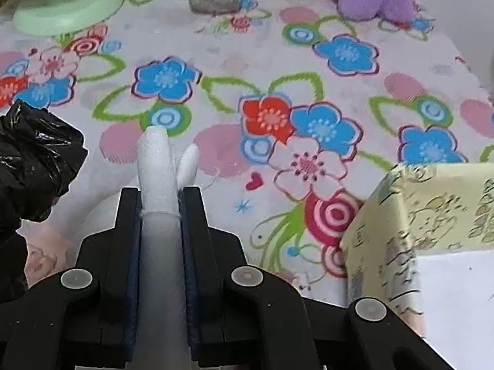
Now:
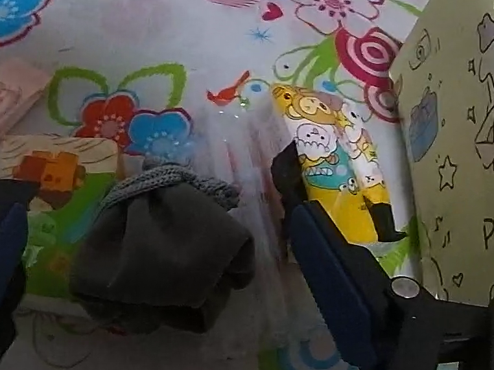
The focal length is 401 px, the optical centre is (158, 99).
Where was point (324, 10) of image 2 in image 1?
[299, 175]
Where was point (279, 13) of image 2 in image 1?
[260, 183]
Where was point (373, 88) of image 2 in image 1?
[330, 248]
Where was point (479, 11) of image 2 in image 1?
[390, 232]
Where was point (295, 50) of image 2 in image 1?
[270, 219]
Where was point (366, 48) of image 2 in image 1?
[330, 210]
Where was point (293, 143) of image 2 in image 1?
hidden
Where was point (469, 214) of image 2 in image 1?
hidden
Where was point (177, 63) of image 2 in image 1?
hidden
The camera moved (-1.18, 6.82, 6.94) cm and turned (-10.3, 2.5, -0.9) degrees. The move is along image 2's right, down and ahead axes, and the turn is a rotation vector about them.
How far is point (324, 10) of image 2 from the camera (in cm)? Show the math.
In image 1: (299, 175)
Lens distortion: too large to triangulate
Depth by eye ≈ 25.3 cm
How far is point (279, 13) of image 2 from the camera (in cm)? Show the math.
In image 1: (260, 183)
Lens distortion: too large to triangulate
Depth by eye ≈ 25.2 cm
